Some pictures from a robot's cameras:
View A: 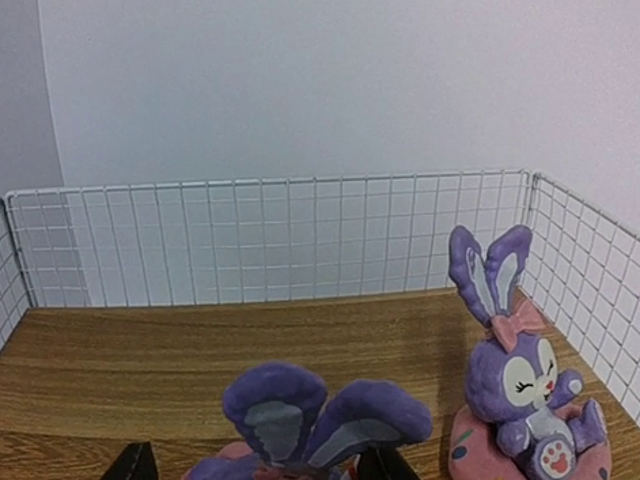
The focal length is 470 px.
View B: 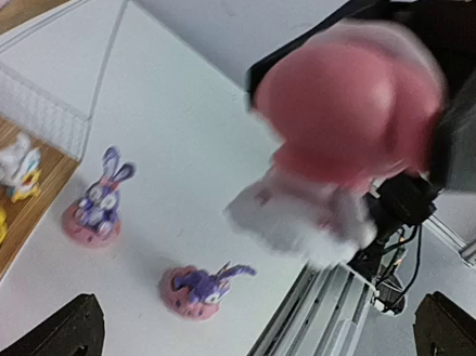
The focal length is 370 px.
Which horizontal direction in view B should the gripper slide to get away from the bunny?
right
